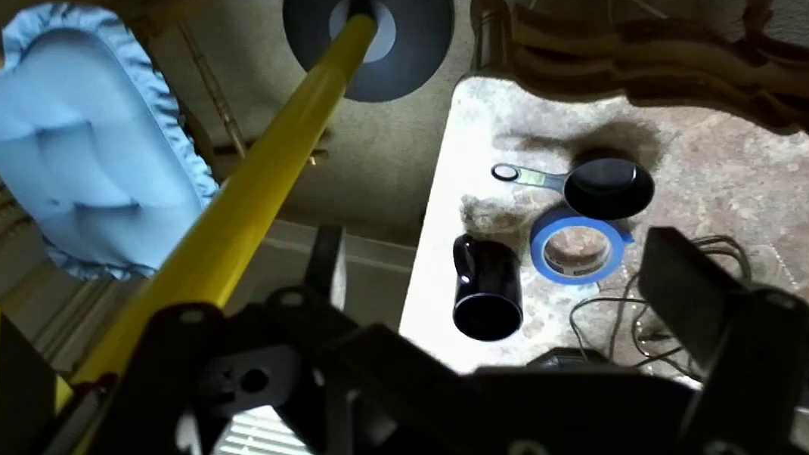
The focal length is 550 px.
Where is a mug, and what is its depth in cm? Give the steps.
Pixel: (490, 288)
Opposite edges: (487, 342), (488, 240)
Apparent size = sqrt((488 - 487)^2 + (342 - 240)^2) = 102 px
Actual size: about 12.3 cm
Depth = focal length * actual size / apparent size = 550 * 12.3 / 102 = 66.3 cm
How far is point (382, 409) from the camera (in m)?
0.084
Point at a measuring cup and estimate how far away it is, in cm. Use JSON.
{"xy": [607, 190], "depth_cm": 62.8}
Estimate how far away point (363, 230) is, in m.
1.451
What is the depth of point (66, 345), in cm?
101.3
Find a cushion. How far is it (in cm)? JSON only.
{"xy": [88, 156], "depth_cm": 86.9}
